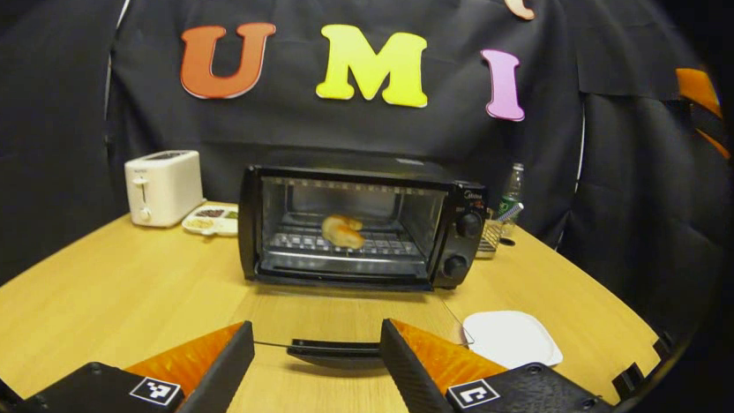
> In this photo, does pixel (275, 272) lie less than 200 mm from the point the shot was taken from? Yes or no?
No.
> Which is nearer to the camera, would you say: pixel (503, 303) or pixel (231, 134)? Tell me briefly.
Should be pixel (503, 303).
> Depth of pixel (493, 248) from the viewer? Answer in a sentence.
The depth is 513 mm.
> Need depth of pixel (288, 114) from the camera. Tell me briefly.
719 mm from the camera.
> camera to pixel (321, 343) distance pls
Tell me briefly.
Maybe 235 mm.
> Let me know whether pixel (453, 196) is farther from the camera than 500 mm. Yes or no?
No.
